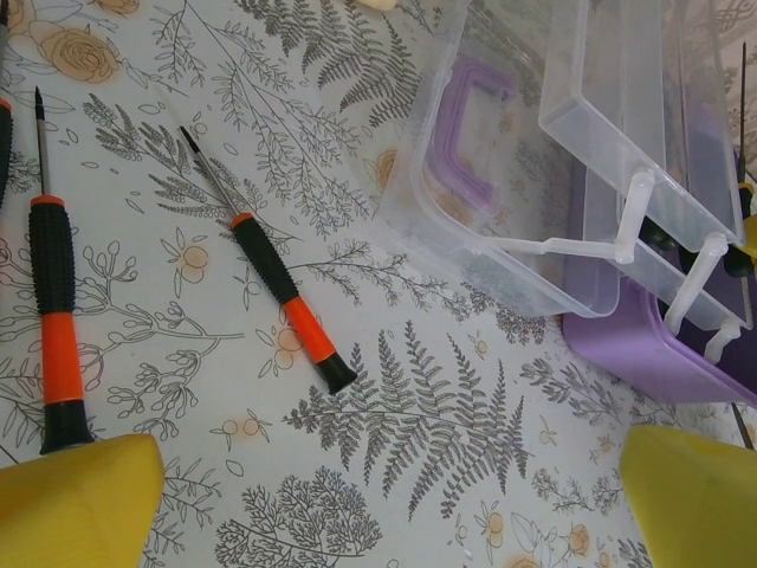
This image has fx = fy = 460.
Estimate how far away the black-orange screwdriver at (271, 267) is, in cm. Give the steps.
True size ≈ 14.2 cm
Edge pixels: (191, 136), (344, 386)
Size in pixels = √((344 − 191)² + (386 − 136)²) = 293 px
Distance = focal length × true size / size in pixels = 460 × 14.2 / 293 = 22.3 cm
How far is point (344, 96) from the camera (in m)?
0.28
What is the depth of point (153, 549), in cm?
17.0
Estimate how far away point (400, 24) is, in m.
0.33
